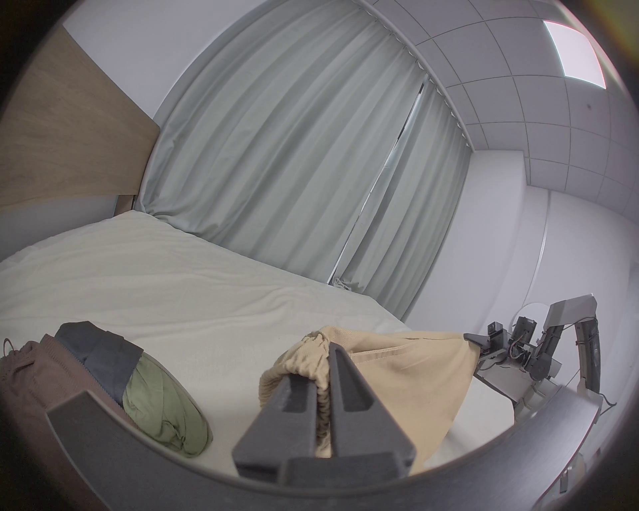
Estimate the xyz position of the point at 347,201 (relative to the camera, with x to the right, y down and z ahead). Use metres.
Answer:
(0.209, -0.404, 1.232)

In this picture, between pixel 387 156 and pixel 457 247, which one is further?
pixel 457 247

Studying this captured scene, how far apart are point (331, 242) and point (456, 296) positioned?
169.8 centimetres

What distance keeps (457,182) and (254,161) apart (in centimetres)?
234.4

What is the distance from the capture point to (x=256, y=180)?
95.4 centimetres

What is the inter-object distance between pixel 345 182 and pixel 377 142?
470mm

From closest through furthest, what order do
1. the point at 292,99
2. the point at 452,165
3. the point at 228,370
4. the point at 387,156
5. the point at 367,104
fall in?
the point at 228,370 < the point at 292,99 < the point at 367,104 < the point at 387,156 < the point at 452,165

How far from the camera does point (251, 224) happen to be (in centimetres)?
101.6

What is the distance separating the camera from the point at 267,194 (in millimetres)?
993

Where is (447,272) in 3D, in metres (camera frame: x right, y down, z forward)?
(1.579, 0.210, 1.818)

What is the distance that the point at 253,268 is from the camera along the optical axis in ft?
2.907

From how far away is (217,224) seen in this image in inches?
35.23

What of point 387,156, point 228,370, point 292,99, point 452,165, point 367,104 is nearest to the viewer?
point 228,370

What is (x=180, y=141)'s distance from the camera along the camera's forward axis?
0.671 metres

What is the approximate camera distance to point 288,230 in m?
1.127

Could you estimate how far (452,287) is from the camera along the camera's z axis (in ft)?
5.747

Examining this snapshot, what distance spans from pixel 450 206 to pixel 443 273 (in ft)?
2.766

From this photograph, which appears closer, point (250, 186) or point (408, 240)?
point (250, 186)

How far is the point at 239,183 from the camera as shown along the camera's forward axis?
34.76 inches

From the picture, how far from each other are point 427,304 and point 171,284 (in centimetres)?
237.5

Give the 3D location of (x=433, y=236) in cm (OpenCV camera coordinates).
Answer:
(132.5, -23.1, 178.2)

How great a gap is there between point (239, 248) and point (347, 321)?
30.07 inches
